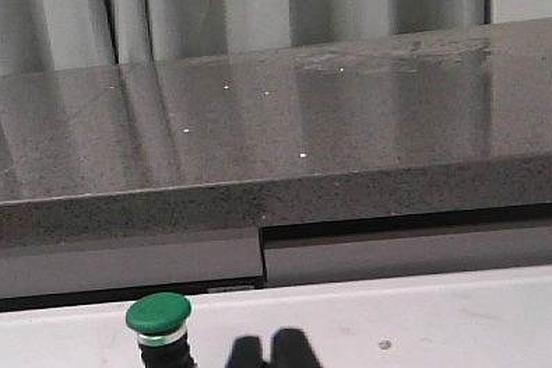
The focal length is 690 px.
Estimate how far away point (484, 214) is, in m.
0.55
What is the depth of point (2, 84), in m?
1.05
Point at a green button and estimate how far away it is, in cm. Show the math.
Pixel: (160, 314)
Edges: (126, 314), (189, 314)
Apparent size = 189 − 126 = 63 px
Physical size ≈ 3.7 cm
Distance = focal length × physical size ÷ apparent size = 690 × 3.7 ÷ 63 = 40.5 cm
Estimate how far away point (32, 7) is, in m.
1.15
